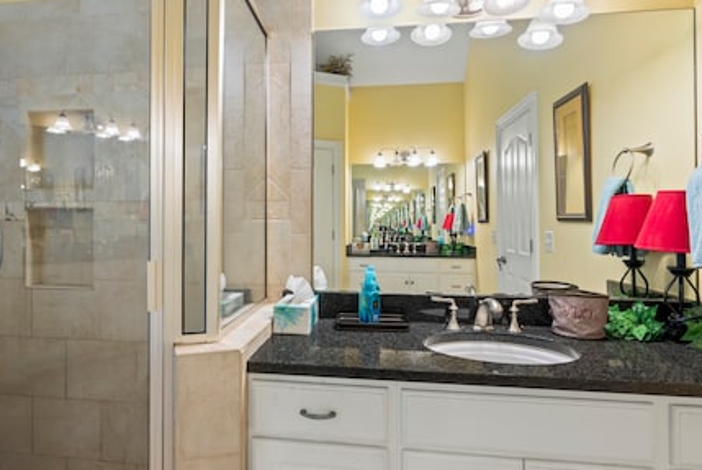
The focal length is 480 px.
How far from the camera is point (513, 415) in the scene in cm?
133

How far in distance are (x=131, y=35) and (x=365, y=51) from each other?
0.89 m

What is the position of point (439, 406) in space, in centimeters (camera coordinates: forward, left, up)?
(134, -23, -45)

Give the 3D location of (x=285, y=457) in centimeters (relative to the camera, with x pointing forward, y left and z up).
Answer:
(138, 19, -62)

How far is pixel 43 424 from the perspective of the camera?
1.91m

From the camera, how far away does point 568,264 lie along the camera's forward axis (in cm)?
191

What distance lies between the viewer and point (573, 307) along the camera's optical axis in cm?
173

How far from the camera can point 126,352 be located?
1669mm

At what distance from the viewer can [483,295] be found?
6.33 feet

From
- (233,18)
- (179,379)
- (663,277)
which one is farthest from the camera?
(663,277)

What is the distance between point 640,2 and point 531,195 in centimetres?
80

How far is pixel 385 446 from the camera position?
4.46 ft

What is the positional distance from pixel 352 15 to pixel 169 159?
1033mm

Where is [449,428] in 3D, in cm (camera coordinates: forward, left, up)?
(134, -25, -51)

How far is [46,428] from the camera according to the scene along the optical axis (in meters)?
1.91

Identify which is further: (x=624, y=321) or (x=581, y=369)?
(x=624, y=321)

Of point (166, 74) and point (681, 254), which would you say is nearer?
point (166, 74)

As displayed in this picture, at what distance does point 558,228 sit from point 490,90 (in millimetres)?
581

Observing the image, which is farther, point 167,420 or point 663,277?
point 663,277

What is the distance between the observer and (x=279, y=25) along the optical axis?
1.91 meters

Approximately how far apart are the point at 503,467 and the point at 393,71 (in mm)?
1397

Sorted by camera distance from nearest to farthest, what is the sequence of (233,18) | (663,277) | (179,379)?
(179,379) < (233,18) < (663,277)

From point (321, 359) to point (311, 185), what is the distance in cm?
76
